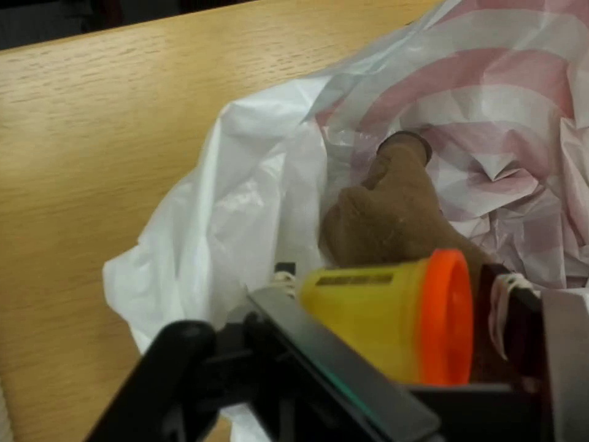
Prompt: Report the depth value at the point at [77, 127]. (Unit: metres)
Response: That's 0.27 m.

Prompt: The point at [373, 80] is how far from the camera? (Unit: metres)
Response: 0.29 m.

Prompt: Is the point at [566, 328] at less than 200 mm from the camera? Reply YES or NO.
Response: YES.

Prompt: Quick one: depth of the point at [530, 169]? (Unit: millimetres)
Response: Maybe 295 mm.

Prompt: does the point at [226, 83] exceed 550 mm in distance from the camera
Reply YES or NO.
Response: NO.

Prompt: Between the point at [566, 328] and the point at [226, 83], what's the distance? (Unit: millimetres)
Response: That's roughly 238 mm.

